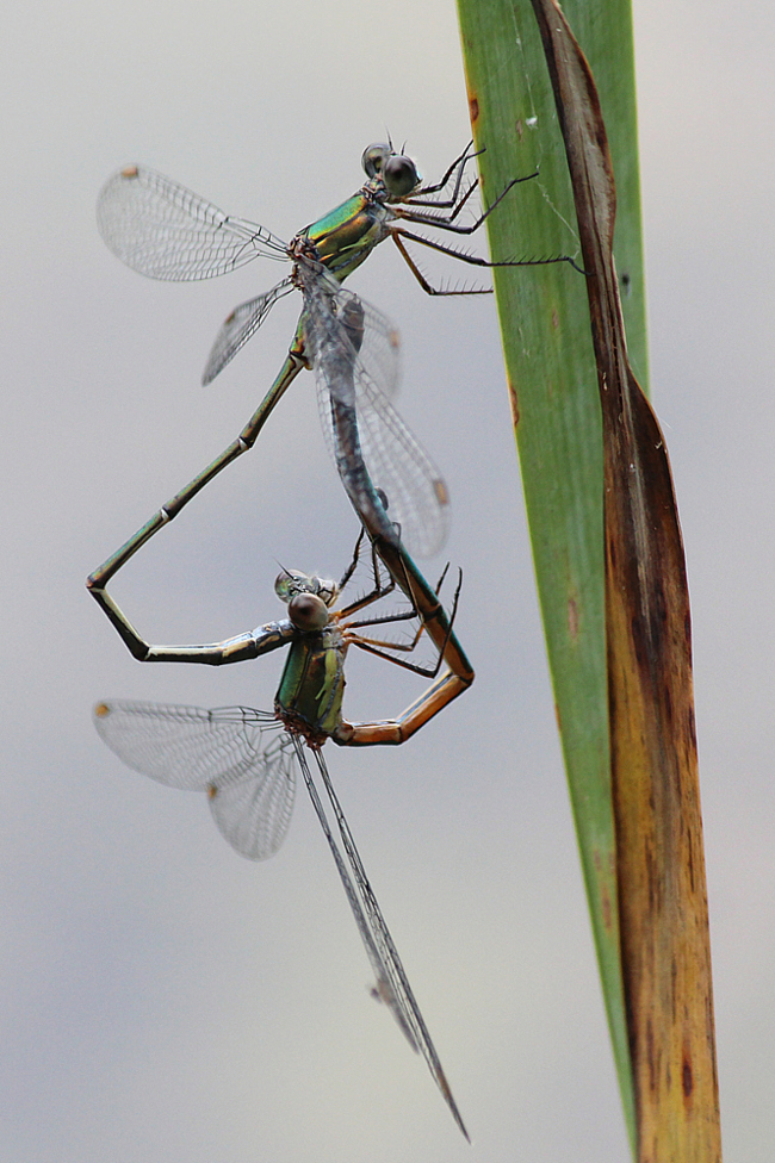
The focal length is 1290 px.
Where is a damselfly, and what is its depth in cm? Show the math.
Pixel: (290, 739)
Edges: (247, 634), (466, 1134)
Span in the image = √((466 − 247)² + (1134 − 634)²) = 546 px
Physical span ≈ 3.2 cm
Depth = focal length × physical span / span in the image = 1290 × 3.2 / 546 = 7.6 cm
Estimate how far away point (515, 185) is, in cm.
5.9
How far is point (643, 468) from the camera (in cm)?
5.8
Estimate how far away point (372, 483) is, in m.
0.061
